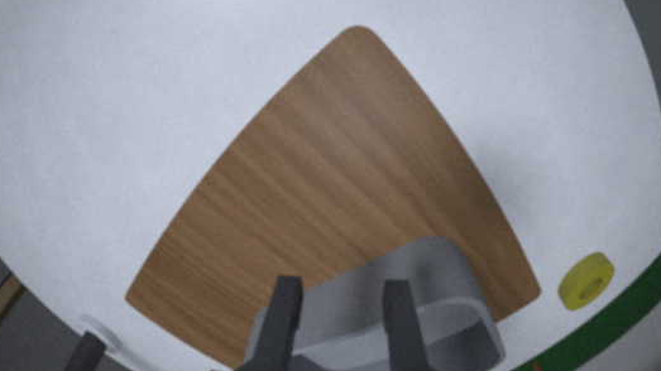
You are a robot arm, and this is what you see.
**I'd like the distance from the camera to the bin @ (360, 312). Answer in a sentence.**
The picture puts the bin @ (360, 312) at a depth of 16.2 cm.

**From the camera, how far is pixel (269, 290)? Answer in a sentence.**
The camera sees pixel (269, 290) at a depth of 22.0 cm.

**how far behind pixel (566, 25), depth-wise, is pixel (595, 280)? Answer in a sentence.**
In this image, pixel (595, 280) is behind pixel (566, 25) by roughly 8.2 cm.

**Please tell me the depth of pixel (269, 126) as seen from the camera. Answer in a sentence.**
From where the picture was taken, pixel (269, 126) is about 15.6 cm away.

